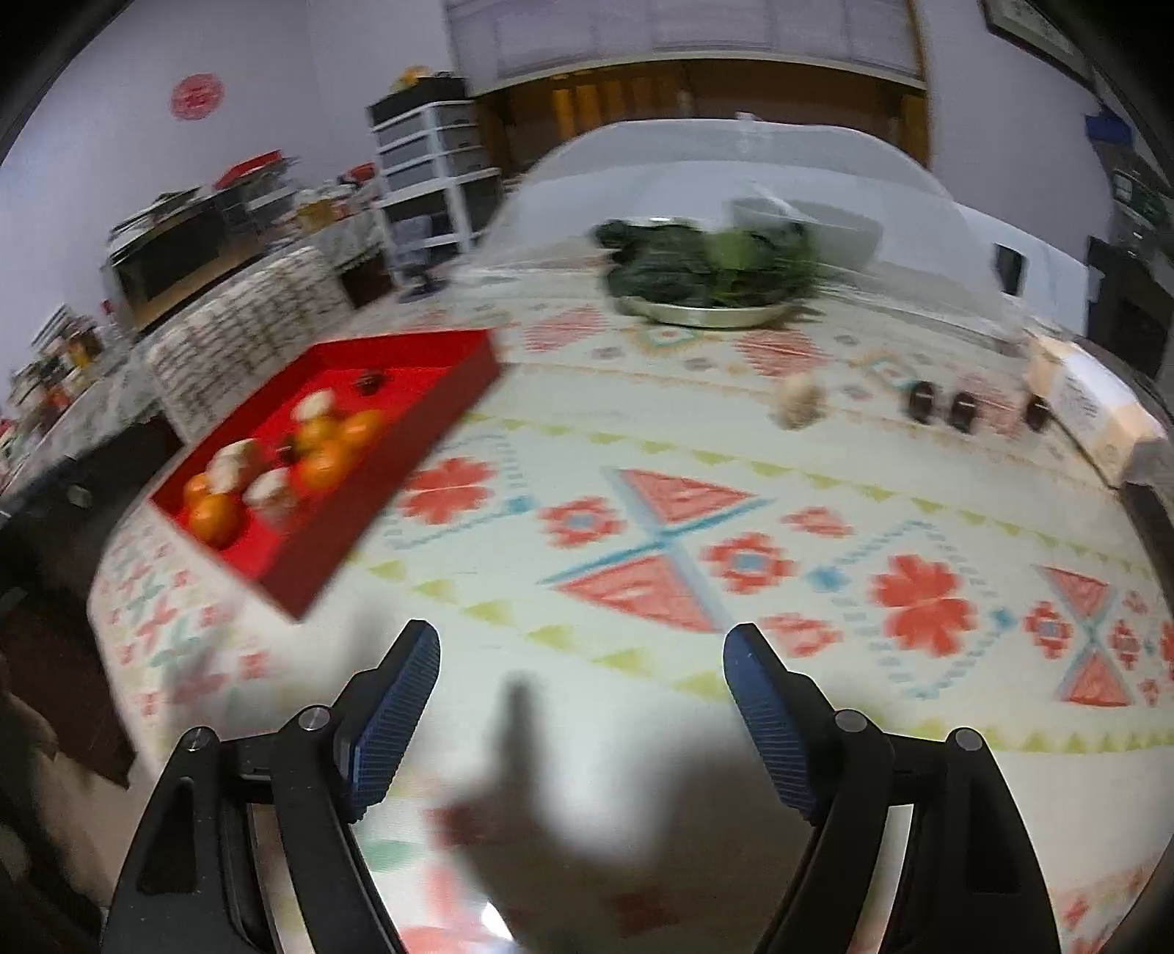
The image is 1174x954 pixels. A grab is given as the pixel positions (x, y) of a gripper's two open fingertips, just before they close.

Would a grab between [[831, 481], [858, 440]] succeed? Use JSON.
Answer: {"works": false, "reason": "misses"}

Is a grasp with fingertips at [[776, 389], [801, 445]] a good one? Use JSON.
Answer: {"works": true}

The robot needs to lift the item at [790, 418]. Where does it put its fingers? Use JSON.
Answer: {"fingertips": [[740, 417], [840, 409]]}

